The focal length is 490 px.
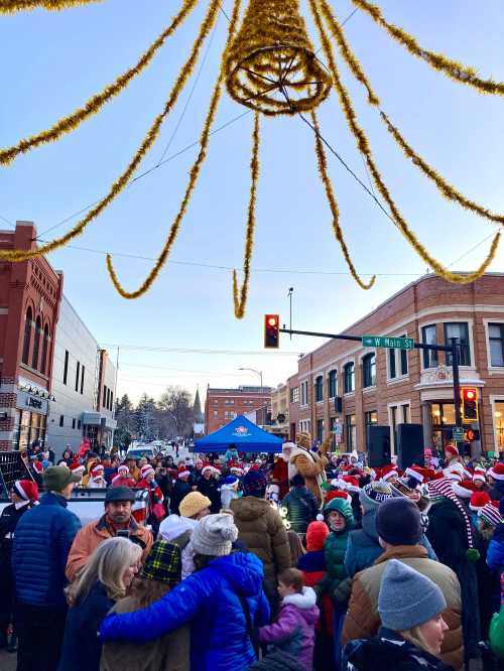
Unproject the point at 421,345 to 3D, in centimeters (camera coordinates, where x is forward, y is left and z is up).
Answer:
(1572, -540, -30)

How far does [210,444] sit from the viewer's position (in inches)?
671

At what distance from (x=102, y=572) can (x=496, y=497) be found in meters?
6.13

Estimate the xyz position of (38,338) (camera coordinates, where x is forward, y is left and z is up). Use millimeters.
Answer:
(27281, 11772, -139)

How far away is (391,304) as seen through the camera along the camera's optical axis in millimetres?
30500

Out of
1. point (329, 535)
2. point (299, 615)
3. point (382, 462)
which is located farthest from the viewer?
point (382, 462)

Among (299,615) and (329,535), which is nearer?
(299,615)

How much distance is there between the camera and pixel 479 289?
25781 mm

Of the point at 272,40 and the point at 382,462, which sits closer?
the point at 272,40

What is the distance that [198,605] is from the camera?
2.77 meters

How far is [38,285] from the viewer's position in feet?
86.4

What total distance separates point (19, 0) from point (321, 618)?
16.9 ft

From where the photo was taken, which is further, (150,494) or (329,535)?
(150,494)

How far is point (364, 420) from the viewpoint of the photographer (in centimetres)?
3397

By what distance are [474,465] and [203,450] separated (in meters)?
8.80

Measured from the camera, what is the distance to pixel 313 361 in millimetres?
45812

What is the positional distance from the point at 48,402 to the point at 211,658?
28.3 metres

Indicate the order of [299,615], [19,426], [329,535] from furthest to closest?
[19,426] > [329,535] > [299,615]

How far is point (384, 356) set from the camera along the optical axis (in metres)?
31.2

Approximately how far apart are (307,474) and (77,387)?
3400cm

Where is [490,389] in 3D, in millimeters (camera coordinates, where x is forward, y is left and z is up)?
(24969, -12048, -2725)

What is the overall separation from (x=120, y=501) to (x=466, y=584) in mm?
3362

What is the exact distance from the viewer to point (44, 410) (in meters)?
27.9
